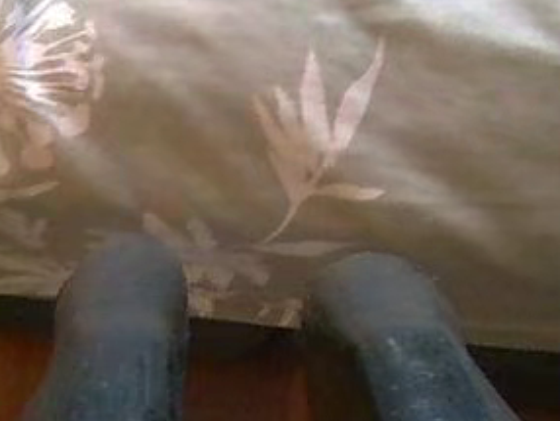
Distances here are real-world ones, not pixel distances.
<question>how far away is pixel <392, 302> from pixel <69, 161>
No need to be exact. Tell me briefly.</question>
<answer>roughly 9 inches</answer>
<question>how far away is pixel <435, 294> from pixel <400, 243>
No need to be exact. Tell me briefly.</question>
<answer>roughly 9 inches</answer>
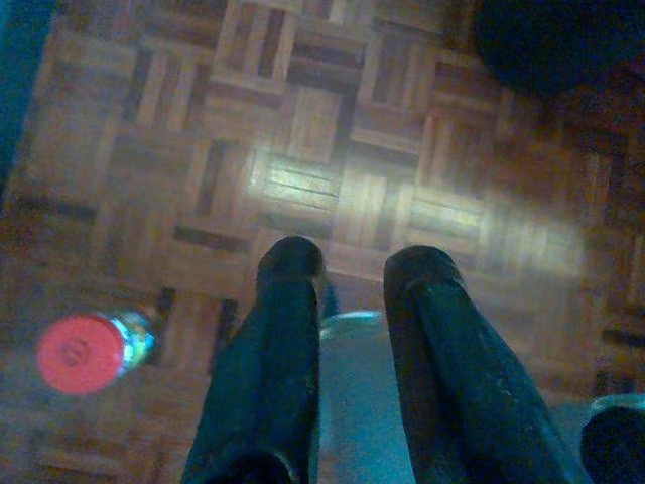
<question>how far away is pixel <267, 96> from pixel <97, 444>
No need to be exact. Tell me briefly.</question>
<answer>roughly 23 inches</answer>
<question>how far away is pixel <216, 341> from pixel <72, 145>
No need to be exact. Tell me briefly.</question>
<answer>roughly 14 inches</answer>
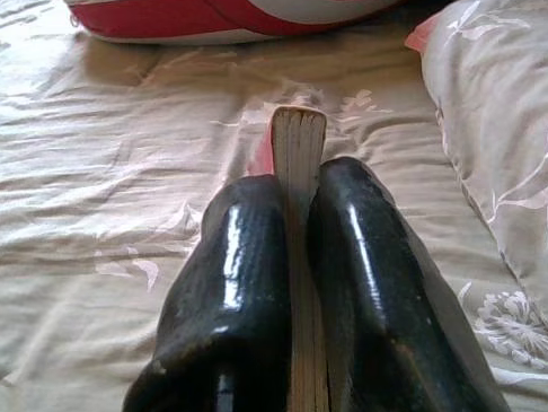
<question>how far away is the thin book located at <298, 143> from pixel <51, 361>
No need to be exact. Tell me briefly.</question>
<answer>roughly 13 inches</answer>
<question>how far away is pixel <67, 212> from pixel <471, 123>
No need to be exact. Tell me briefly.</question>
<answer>roughly 16 inches</answer>
